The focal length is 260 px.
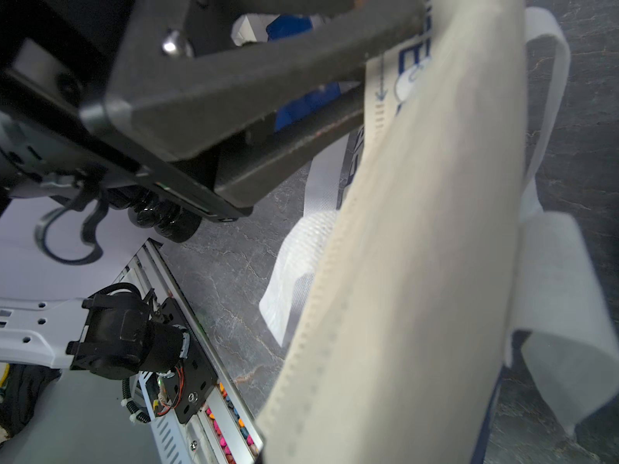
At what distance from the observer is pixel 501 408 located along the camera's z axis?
22.6 cm

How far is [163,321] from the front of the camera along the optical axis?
17.71 inches

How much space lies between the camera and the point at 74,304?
0.314 meters

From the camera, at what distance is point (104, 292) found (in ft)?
1.226

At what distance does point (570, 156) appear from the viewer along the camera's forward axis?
11.13 inches

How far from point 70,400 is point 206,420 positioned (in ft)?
1.177

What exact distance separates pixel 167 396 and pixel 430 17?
0.498 meters

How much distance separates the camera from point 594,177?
26.5cm

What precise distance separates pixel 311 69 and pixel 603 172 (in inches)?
14.09

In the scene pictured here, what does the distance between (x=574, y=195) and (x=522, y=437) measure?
219 mm

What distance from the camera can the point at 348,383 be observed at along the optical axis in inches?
2.11

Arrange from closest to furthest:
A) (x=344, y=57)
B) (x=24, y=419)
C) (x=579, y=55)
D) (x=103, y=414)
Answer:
(x=344, y=57), (x=579, y=55), (x=103, y=414), (x=24, y=419)

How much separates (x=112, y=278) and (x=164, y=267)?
0.176 m

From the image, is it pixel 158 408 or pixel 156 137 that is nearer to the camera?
pixel 156 137

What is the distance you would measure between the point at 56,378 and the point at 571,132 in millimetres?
965

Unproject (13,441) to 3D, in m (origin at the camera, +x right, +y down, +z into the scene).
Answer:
(-0.604, 0.398, 0.532)

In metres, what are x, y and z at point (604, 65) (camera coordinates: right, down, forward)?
(0.348, -0.183, 0.307)

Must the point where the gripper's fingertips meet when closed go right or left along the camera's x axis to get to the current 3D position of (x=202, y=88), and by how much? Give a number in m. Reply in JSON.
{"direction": "left", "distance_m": 0.023}

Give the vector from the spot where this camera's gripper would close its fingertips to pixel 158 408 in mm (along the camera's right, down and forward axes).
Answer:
(-222, 194, 289)

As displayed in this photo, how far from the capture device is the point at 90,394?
1.573 feet

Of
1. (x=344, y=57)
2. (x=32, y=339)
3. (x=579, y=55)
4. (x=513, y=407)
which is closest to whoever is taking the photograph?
(x=344, y=57)

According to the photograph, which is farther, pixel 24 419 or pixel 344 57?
pixel 24 419

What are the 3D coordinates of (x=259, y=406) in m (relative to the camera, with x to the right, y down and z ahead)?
(-0.062, 0.202, 0.326)

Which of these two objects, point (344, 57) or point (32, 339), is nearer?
point (344, 57)

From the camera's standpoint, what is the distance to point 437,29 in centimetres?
5.8

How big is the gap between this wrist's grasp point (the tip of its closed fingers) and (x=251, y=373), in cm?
29.5

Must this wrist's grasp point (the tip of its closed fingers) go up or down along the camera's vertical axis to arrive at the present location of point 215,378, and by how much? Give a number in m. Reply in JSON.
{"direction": "down", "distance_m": 0.146}
